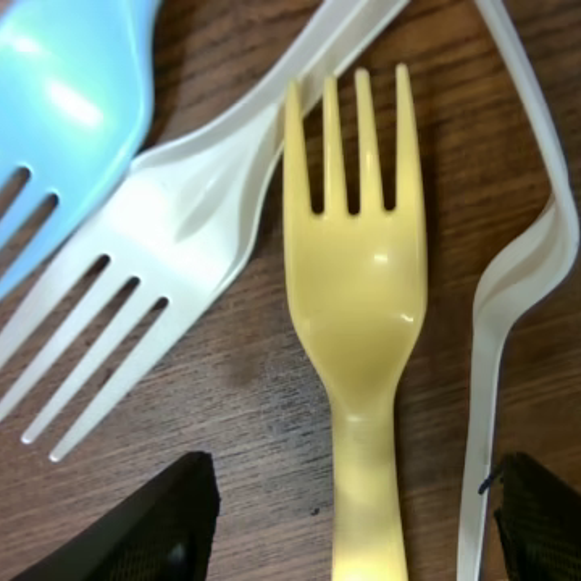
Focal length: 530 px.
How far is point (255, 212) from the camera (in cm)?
9.6
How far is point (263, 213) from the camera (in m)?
0.098
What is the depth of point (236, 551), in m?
0.133
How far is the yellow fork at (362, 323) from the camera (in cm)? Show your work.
True size ≈ 2.4 cm
Edge pixels: (294, 326), (422, 322)
Apparent size = sqrt((422 - 294)^2 + (326 - 322)^2) = 128 px
Distance = focal length * true size / apparent size = 530 * 2.4 / 128 = 9.9 cm
